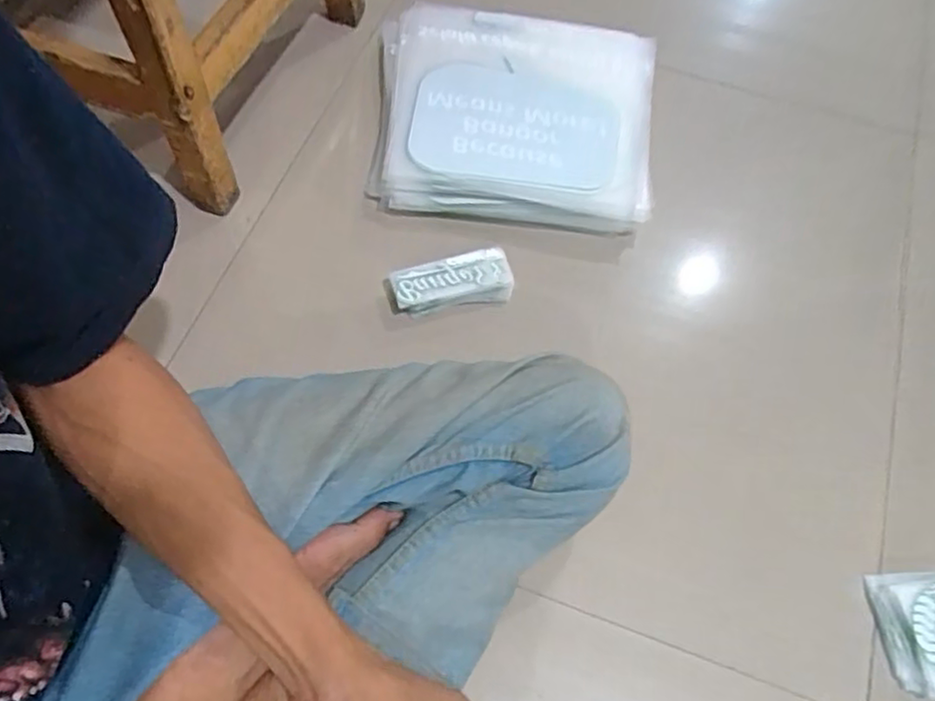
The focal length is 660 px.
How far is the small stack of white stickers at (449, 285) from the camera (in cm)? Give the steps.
Opposite edges: (386, 290), (512, 273)
Real span: about 11.4 cm
Span in the image = sqrt((512 - 386)^2 + (290 - 273)^2) = 127 px
Depth = focal length * real span / span in the image = 660 * 11.4 / 127 = 59.2 cm
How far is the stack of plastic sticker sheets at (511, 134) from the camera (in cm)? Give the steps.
Opposite edges: (381, 105), (650, 134)
Real span: about 27.8 cm
Span in the image = sqrt((650 - 381)^2 + (134 - 105)^2) = 271 px
Depth = focal length * real span / span in the image = 660 * 27.8 / 271 = 67.7 cm
